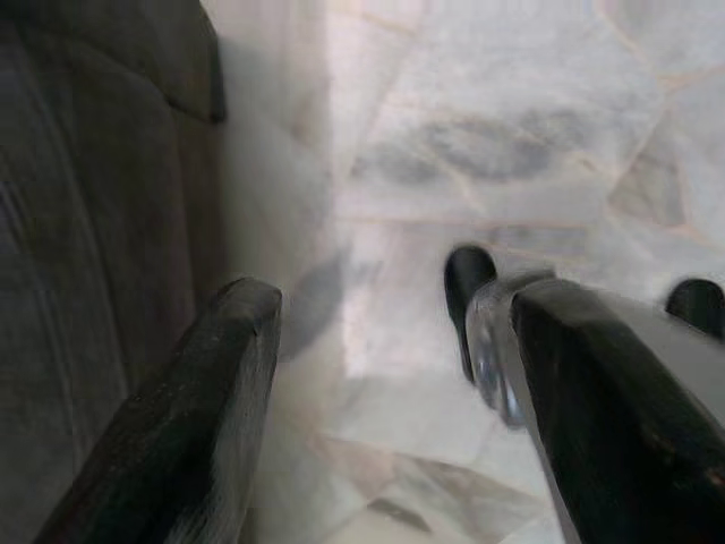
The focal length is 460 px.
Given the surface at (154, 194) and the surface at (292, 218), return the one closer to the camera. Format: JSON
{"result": "surface at (154, 194)"}

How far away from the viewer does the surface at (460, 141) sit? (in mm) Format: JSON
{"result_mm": 614}

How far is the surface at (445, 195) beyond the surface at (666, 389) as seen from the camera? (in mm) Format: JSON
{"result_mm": 561}

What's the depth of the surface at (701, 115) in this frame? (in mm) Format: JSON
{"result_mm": 574}

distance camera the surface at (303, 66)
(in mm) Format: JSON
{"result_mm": 636}

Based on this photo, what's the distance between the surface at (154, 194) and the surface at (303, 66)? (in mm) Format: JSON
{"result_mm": 356}

